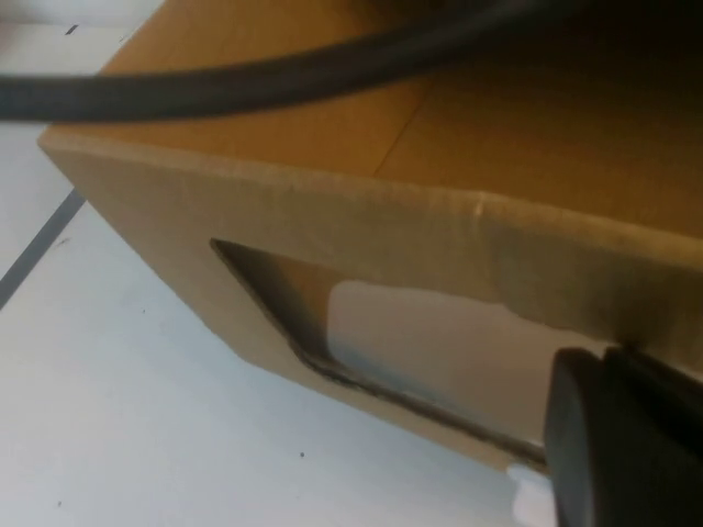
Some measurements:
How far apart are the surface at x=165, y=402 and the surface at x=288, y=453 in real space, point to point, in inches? about 4.0 inches
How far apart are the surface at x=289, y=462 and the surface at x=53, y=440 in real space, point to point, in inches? about 6.8 inches
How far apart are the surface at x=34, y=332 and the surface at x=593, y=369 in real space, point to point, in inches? about 19.7 inches
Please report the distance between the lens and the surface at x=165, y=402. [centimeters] about 42.9 centimeters
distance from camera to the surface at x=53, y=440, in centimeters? about 43.6 centimeters
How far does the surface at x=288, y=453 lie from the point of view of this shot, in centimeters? about 37.6 centimeters
